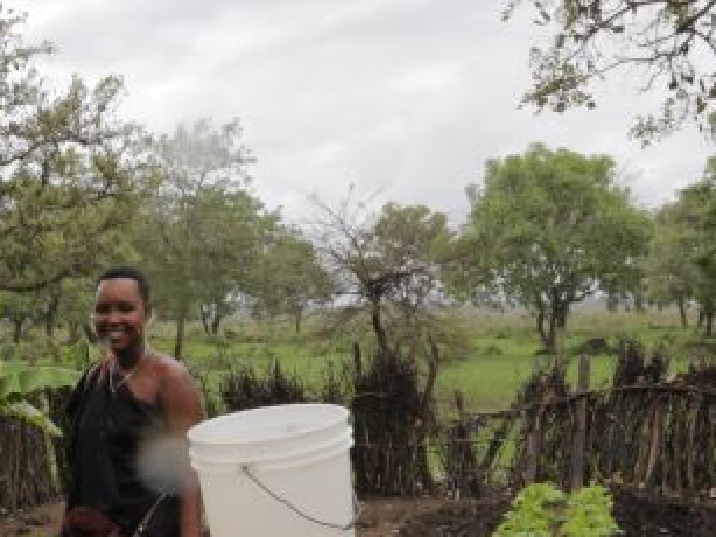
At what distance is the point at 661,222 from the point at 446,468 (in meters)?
64.1

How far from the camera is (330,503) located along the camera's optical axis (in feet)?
7.26

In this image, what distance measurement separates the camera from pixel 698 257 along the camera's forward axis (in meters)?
44.3

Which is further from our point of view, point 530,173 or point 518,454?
point 530,173

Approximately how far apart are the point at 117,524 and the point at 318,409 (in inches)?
78.4

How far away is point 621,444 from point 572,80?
12.1 feet

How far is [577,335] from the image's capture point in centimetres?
5708

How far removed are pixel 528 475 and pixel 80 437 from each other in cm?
868

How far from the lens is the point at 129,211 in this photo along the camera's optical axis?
948 inches

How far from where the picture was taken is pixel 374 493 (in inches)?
501

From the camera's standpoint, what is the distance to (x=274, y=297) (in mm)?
40921

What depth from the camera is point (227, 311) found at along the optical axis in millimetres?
46889

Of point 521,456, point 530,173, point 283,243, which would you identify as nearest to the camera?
point 521,456

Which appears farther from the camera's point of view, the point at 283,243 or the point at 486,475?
the point at 283,243

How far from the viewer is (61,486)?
37.7ft

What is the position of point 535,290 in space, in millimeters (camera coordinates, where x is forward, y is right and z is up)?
(50303, 6988, -998)

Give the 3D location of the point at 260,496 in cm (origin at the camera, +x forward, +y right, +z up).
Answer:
(217, -18, -42)

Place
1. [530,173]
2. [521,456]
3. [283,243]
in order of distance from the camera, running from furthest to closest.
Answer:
[530,173], [283,243], [521,456]

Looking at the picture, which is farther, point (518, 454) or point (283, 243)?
point (283, 243)

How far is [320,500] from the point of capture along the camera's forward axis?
2193mm

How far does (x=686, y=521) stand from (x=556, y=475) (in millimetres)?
1932

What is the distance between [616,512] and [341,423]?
27.6ft

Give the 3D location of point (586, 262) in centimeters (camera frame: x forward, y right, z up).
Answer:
(4968, 883, 12)
